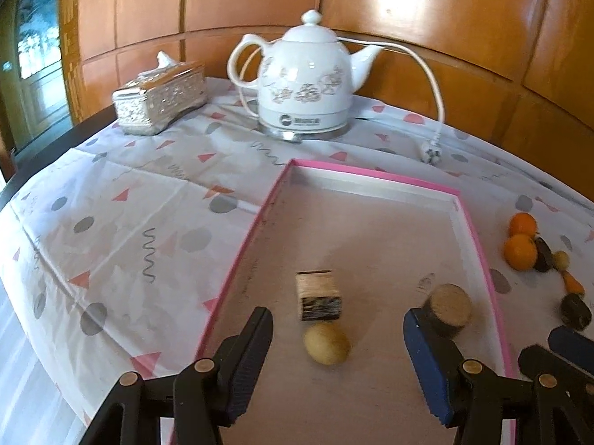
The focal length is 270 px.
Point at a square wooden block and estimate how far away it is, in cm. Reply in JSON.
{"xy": [317, 294], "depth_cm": 16.1}
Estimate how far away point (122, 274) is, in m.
0.18
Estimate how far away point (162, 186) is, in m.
0.27
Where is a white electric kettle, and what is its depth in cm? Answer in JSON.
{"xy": [308, 83], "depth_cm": 31.8}
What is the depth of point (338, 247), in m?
0.23
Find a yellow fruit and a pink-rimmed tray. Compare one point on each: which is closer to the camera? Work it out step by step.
Yellow fruit: at (327, 344), depth ≈ 14.8 cm
Pink-rimmed tray: at (375, 177), depth ≈ 27.9 cm
Compare the depths: 14.8 < 27.9
Closer to the camera: yellow fruit
